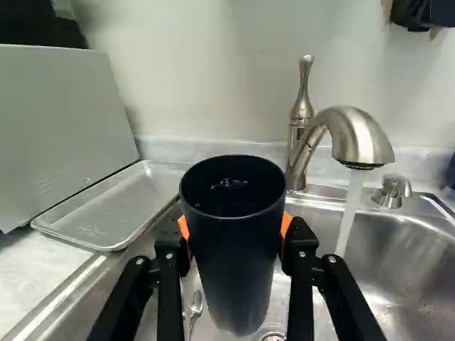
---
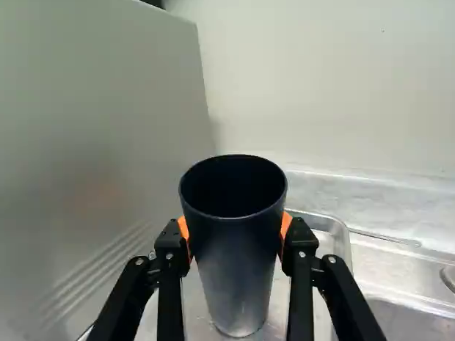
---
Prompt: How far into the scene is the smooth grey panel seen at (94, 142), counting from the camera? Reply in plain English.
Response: From the viewpoint of this photo, the smooth grey panel seen at (94, 142) is 16.3 centimetres away.

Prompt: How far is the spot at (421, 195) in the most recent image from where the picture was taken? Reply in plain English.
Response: Measured from the camera, the spot at (421, 195) in the most recent image is 24.2 centimetres away.

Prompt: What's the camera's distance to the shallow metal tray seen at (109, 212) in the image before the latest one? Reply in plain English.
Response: Looking through the camera, the shallow metal tray seen at (109, 212) in the image before the latest one is about 39.6 centimetres away.

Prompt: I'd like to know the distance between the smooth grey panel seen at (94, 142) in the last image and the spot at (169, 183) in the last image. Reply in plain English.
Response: Measured in 3D, the distance from the smooth grey panel seen at (94, 142) in the last image to the spot at (169, 183) in the last image is 10.2 centimetres.

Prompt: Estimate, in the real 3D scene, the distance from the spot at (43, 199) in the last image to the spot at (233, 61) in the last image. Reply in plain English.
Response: Going straight from the spot at (43, 199) in the last image to the spot at (233, 61) in the last image covers 32.5 centimetres.

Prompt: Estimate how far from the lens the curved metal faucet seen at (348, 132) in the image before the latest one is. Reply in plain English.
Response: The curved metal faucet seen at (348, 132) in the image before the latest one lies at roughly 17.3 centimetres from the camera.

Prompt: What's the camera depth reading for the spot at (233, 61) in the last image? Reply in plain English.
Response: Relative to the camera, the spot at (233, 61) in the last image sits at a depth of 32.3 centimetres.

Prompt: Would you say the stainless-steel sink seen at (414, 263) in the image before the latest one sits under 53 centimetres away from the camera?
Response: Yes.

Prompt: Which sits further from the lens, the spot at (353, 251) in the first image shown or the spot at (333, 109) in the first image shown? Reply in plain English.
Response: Of the spot at (333, 109) in the first image shown and the spot at (353, 251) in the first image shown, the more distant from the viewpoint is the spot at (353, 251) in the first image shown.

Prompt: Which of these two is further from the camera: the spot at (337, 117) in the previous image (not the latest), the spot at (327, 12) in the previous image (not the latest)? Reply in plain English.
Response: Of the pair the spot at (337, 117) in the previous image (not the latest) and the spot at (327, 12) in the previous image (not the latest), the one farther out is the spot at (327, 12) in the previous image (not the latest).

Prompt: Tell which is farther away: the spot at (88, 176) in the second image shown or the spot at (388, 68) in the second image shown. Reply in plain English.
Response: Given the spot at (88, 176) in the second image shown and the spot at (388, 68) in the second image shown, the farther one from the lens is the spot at (388, 68) in the second image shown.

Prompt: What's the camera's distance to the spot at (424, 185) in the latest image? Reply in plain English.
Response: The spot at (424, 185) in the latest image sits 24.0 centimetres from the camera.

